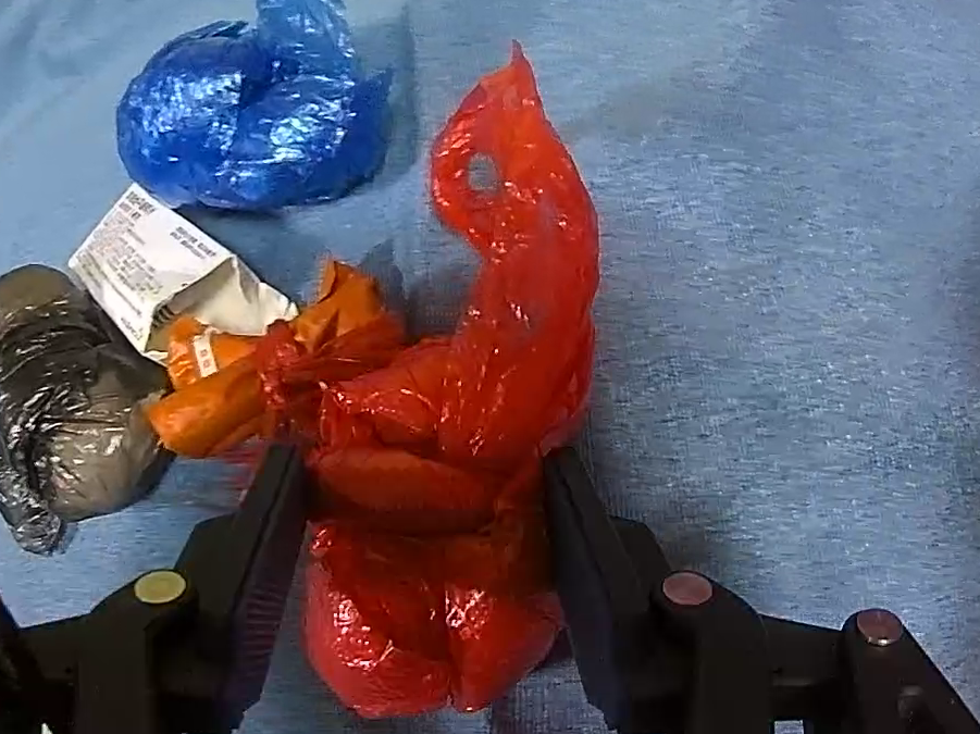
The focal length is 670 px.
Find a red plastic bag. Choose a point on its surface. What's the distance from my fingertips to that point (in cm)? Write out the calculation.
Where the fingertips would meet: pixel (420, 468), depth ~ 12.9 cm
Red plastic bag: pixel (431, 604), depth ~ 10.4 cm
Forward = object depth - fingertip depth = 10.4 - 12.9 = -2.5 cm
Right of the fingertips ~ 0.2 cm
Down from the fingertips ~ 1.8 cm
Total distance = sqrt(forward**2 + right**2 + down**2) = sqrt((-2.5)**2 + 0.2**2 + 1.8**2) = 3.1 cm
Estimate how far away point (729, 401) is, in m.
0.140
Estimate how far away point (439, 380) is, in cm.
11.9
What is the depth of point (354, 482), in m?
0.111
